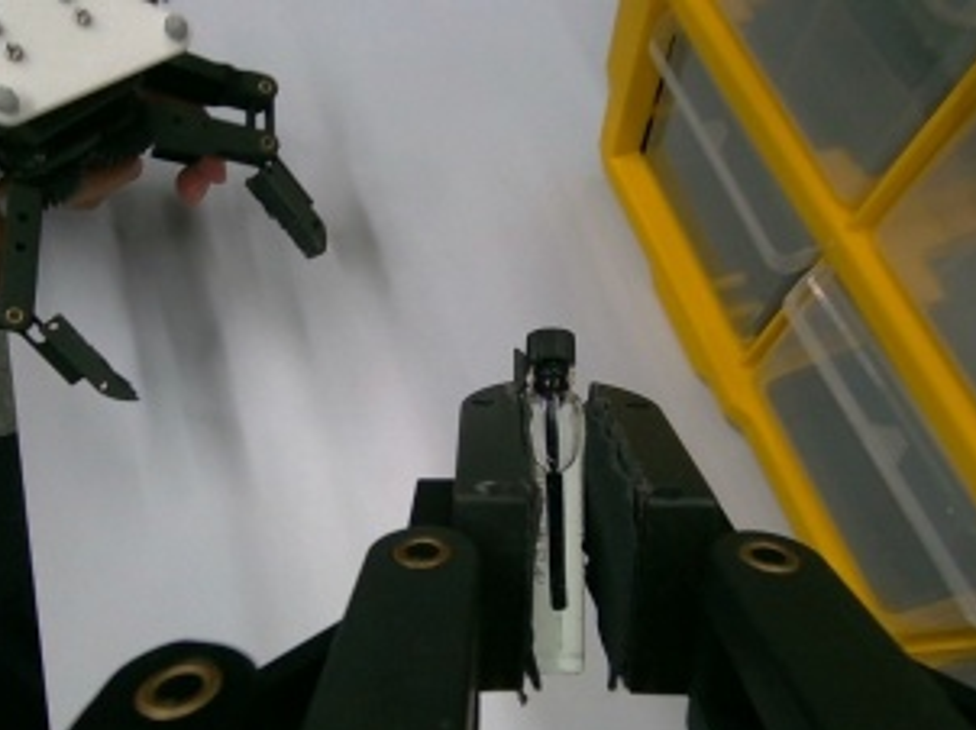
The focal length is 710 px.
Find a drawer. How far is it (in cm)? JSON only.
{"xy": [958, 579], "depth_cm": 19.8}
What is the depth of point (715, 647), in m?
0.070
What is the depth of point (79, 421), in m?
0.314
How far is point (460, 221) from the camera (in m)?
0.359
